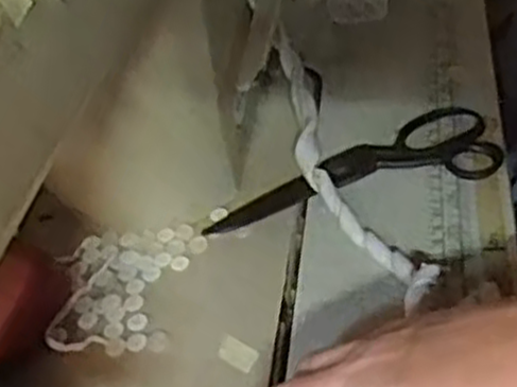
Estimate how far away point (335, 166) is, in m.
0.47
